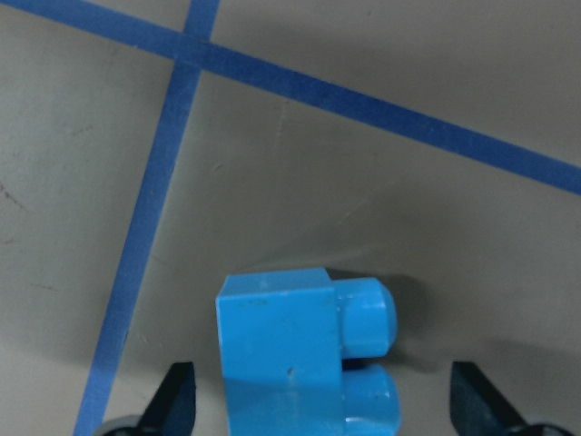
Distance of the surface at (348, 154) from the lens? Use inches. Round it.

Somewhere near 6 in.

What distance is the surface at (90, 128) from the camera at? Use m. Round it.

Approximately 0.15 m.

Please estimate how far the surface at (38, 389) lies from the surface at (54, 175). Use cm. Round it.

Close to 8 cm.

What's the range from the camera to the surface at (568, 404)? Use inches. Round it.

I'd say 7 in.

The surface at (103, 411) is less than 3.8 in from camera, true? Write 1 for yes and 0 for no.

0

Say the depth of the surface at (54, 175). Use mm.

Its depth is about 154 mm.

